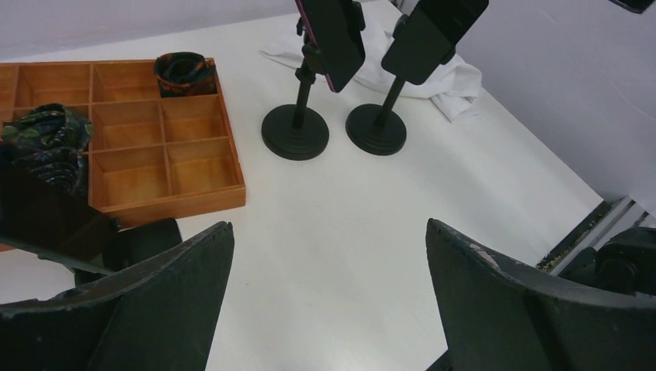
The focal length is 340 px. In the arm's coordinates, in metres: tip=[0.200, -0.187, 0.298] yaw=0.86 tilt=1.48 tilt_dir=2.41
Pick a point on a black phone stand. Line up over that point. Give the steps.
Black phone stand: at (295, 127)
Going straight down, the gripper lands at: (278, 342)
Error right in the image: about -0.002 m
Error up in the image: about 0.316 m
Image right, in the arm's axes = (cos(yaw), sin(yaw)) = (cos(0.86), sin(0.86)) = (0.652, 0.758)
Image up, in the arm's axes = (-sin(yaw), cos(yaw)) = (-0.758, 0.652)
Move = error right * image right + error up * image up = -0.002 * (0.652, 0.758) + 0.316 * (-0.758, 0.652) = (-0.241, 0.205) m
Target = tip + move = (0.200, -0.187) + (-0.241, 0.205) = (-0.041, 0.018) m
Distance to move = sqrt((-0.241)^2 + 0.205^2) = 0.316 m
Lined up already (within 0.02 m)? 0.316 >= 0.02, so no
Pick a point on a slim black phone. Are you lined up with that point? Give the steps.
Slim black phone: at (331, 18)
Going straight down, the gripper lands at: (278, 342)
Error right in the image: about 0.014 m
Error up in the image: about 0.279 m
Image right, in the arm's axes = (cos(yaw), sin(yaw)) = (cos(0.86), sin(0.86)) = (0.652, 0.758)
Image up, in the arm's axes = (-sin(yaw), cos(yaw)) = (-0.758, 0.652)
Move = error right * image right + error up * image up = 0.014 * (0.652, 0.758) + 0.279 * (-0.758, 0.652) = (-0.202, 0.193) m
Target = tip + move = (0.200, -0.187) + (-0.202, 0.193) = (-0.002, 0.006) m
Distance to move = sqrt((-0.202)^2 + 0.193^2) = 0.279 m
Lined up (within 0.02 m)? 0.279 >= 0.02, so no
